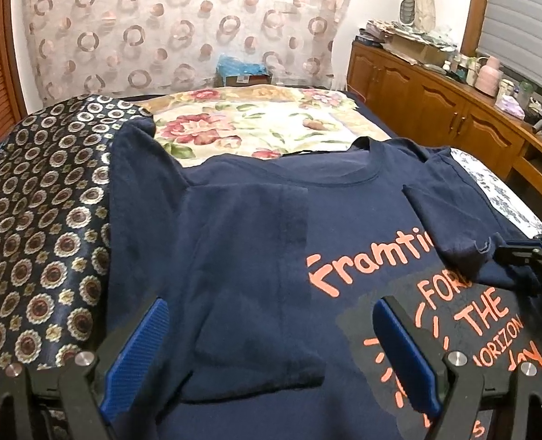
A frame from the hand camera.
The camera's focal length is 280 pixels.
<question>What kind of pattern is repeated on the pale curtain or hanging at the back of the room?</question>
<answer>Rings and round spots</answer>
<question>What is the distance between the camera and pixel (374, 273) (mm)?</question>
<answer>Roughly 205mm from the viewpoint.</answer>
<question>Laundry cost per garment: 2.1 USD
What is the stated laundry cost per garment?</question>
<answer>The stated laundry cost is 2.1 USD per garment.</answer>
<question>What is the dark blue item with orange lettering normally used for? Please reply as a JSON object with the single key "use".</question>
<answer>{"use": "being worn as clothing on the upper body"}</answer>
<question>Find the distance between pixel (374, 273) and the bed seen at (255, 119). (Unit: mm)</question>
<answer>My estimate is 940mm.</answer>
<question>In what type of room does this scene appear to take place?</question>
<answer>A bedroom</answer>
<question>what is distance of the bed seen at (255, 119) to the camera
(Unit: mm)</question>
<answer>It's 1031mm away.</answer>
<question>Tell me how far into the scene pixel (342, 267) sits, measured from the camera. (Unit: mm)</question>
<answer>Maybe 207mm.</answer>
